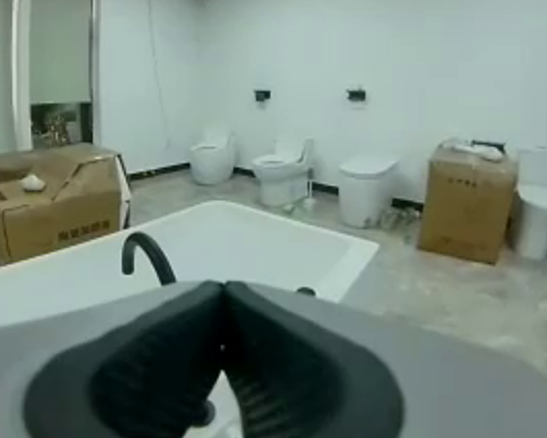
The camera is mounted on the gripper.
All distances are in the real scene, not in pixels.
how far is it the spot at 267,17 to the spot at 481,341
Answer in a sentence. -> I get 3.56 meters.
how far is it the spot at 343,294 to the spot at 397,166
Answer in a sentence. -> I get 2.50 meters.
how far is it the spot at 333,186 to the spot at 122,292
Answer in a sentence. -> I get 2.75 meters.
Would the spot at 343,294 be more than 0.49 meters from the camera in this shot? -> yes
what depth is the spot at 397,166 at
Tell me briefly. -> 3.01 meters from the camera.
